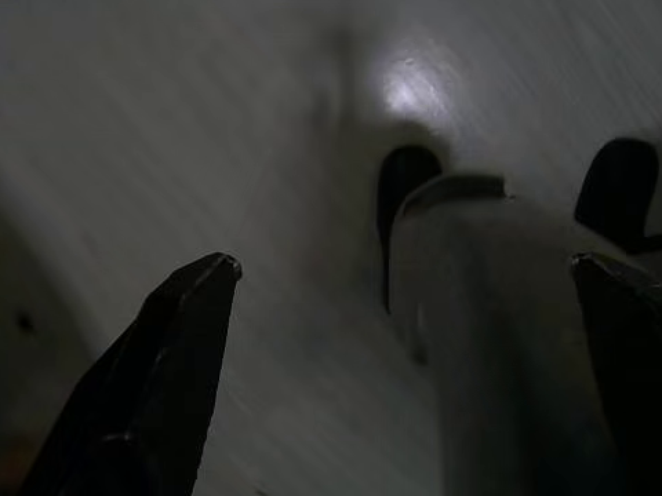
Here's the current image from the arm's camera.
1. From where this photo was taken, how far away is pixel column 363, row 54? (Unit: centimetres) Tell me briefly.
Measured from the camera, pixel column 363, row 54 is 60.0 cm away.
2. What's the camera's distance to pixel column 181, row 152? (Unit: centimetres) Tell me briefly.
Relative to the camera, pixel column 181, row 152 sits at a depth of 64.2 cm.
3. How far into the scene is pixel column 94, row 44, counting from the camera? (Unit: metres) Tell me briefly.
The camera sees pixel column 94, row 44 at a depth of 0.625 m.
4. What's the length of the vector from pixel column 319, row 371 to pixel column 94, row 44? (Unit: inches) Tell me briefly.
Between pixel column 319, row 371 and pixel column 94, row 44, the distance is 17.7 in.
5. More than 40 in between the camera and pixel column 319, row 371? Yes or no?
No
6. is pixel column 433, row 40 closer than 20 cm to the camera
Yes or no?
No
